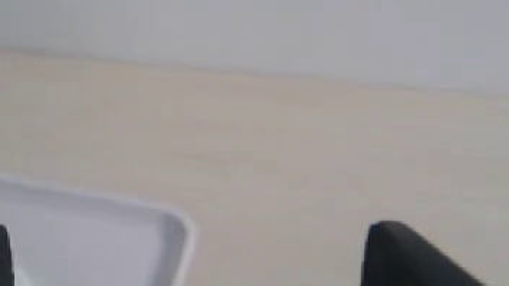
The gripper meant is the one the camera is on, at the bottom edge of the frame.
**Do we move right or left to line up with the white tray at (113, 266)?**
left

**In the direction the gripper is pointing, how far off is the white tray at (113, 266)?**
approximately 29.3 centimetres

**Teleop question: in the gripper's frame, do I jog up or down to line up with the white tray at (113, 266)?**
down

